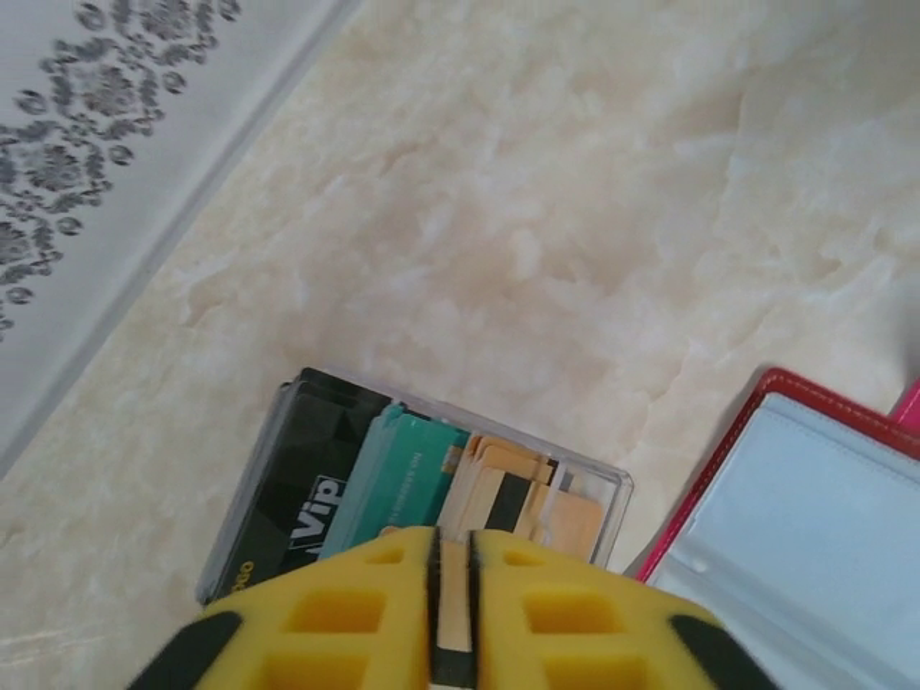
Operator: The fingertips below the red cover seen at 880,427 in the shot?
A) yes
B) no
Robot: A) yes
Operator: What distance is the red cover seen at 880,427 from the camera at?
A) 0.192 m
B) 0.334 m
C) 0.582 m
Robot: A) 0.192 m
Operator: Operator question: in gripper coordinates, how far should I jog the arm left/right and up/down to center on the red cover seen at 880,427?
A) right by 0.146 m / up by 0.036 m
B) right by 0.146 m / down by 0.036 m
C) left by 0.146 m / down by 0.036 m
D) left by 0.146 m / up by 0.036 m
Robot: B) right by 0.146 m / down by 0.036 m
